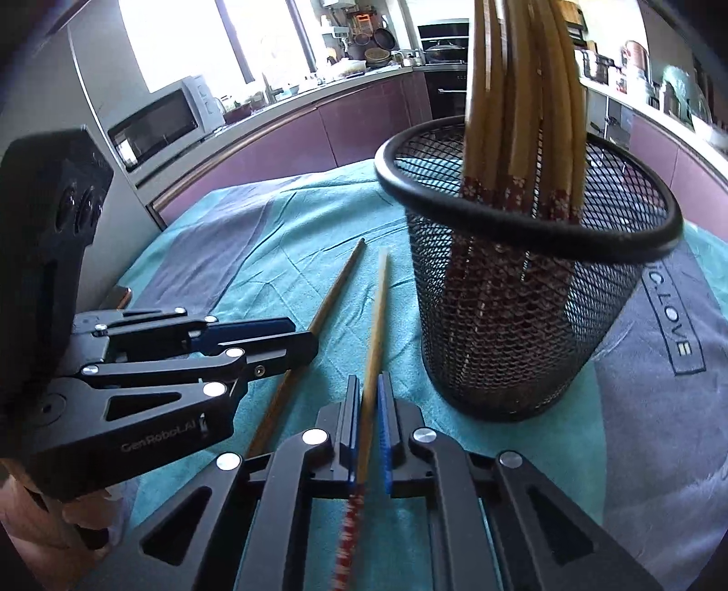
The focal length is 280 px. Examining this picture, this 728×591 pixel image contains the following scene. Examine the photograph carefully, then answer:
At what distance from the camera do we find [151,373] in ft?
0.241

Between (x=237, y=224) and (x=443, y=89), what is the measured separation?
7.168 ft

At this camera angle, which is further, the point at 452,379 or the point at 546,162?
the point at 452,379

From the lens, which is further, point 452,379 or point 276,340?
point 276,340

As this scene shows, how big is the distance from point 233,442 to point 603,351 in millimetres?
199

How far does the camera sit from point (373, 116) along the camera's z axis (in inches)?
47.39

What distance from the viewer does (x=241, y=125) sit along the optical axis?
577 mm

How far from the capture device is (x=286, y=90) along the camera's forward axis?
1160 millimetres

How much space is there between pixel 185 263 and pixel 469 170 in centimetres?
29.3

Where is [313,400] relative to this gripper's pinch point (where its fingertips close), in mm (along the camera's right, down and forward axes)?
(-27, 5, 2)

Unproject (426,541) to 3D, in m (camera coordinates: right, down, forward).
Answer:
(0.023, 0.088, 0.080)

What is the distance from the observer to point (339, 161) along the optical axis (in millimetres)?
1027

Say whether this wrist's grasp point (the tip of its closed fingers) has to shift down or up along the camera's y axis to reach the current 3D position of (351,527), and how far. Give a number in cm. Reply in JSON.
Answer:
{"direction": "down", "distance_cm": 4.5}

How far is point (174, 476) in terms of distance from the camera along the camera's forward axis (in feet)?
0.375

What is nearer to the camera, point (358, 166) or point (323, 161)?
point (358, 166)

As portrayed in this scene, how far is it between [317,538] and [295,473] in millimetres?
60

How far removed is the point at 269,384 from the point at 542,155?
16.3cm

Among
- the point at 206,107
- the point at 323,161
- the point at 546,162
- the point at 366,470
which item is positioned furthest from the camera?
the point at 323,161

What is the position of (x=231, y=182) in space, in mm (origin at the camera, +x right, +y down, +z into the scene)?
(-352, -349, 614)

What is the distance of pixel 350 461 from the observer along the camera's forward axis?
0.238 feet

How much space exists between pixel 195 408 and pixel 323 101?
1161 millimetres

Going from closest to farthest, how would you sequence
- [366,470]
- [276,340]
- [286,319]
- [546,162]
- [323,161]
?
1. [546,162]
2. [366,470]
3. [276,340]
4. [286,319]
5. [323,161]

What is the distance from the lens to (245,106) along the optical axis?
0.765 meters

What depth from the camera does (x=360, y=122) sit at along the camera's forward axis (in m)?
1.110

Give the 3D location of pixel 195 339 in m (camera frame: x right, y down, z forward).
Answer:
(-0.083, 0.012, 0.118)

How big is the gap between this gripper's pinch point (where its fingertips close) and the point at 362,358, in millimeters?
18

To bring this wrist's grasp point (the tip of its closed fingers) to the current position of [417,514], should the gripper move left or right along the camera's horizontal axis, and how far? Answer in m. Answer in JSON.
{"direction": "right", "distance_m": 0.019}
